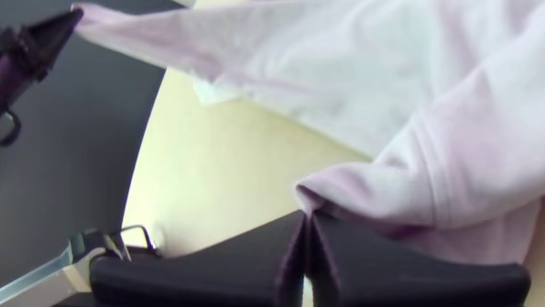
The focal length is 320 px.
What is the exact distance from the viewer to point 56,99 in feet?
4.044

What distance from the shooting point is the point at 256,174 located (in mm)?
305

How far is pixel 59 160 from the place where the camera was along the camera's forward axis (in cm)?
130.5

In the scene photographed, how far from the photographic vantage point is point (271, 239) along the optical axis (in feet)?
0.239

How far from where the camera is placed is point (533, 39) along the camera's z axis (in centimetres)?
11.2

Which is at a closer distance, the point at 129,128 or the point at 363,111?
the point at 363,111

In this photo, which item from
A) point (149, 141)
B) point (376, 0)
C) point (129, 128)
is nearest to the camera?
point (376, 0)

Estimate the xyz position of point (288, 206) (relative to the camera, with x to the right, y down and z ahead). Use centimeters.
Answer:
(1.3, 4.5, 26.3)

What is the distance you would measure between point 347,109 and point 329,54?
0.147ft

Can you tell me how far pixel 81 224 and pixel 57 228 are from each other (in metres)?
0.144

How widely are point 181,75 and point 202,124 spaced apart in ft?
0.547

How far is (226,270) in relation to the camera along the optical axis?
0.164 ft

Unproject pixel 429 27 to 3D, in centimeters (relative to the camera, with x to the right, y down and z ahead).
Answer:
(9.6, -7.8, 16.7)

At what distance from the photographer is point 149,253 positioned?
0.456 meters

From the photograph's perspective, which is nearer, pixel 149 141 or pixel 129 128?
pixel 149 141

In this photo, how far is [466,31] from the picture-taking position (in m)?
0.150

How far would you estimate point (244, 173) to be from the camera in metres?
0.322

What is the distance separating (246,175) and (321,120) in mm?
114

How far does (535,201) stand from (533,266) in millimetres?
37

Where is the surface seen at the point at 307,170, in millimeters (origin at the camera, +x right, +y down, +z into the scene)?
(28, 14, 251)

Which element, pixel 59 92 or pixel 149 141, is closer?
pixel 149 141

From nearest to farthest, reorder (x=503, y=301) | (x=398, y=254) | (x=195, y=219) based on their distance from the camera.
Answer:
(x=503, y=301) < (x=398, y=254) < (x=195, y=219)

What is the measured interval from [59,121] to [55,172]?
0.832 feet
